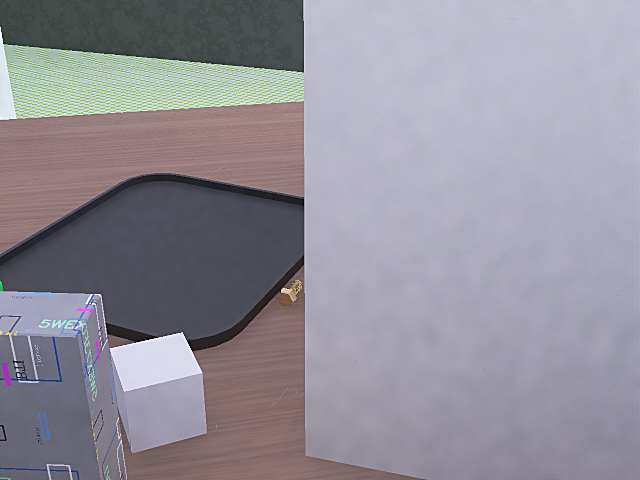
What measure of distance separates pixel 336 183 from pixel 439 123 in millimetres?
70

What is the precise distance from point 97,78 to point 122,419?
3.428 meters

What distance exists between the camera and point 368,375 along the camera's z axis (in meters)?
0.513

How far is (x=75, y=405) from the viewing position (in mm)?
408

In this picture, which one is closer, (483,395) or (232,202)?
(483,395)

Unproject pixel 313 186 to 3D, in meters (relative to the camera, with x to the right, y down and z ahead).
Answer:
(-0.004, -0.031, 0.463)

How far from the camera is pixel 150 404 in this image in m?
0.548

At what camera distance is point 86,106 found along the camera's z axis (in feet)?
11.121

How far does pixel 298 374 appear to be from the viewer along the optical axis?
2.107 ft

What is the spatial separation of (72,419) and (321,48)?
234 mm

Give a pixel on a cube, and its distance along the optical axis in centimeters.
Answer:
[158,391], 54.6 centimeters

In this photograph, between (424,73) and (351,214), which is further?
(351,214)

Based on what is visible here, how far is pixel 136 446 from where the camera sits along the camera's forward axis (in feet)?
1.834

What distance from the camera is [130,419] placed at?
54.7 cm

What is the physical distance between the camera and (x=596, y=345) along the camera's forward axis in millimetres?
460

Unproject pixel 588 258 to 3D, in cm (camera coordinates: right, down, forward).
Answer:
(14.8, 1.0, 43.7)

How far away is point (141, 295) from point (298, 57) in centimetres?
325.1

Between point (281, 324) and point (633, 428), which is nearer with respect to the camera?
point (633, 428)
